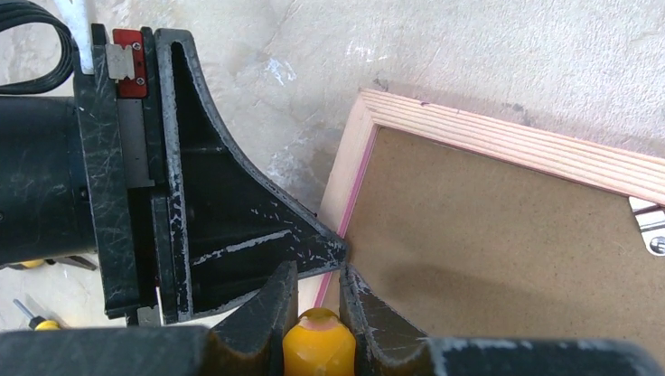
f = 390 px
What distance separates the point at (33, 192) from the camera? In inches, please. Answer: 4.5
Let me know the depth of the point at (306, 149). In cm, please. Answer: 22.2
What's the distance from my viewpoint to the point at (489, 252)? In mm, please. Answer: 160
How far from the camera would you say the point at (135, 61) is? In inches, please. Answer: 4.6
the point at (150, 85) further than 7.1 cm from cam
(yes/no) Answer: yes
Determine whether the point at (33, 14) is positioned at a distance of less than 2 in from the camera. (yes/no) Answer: no
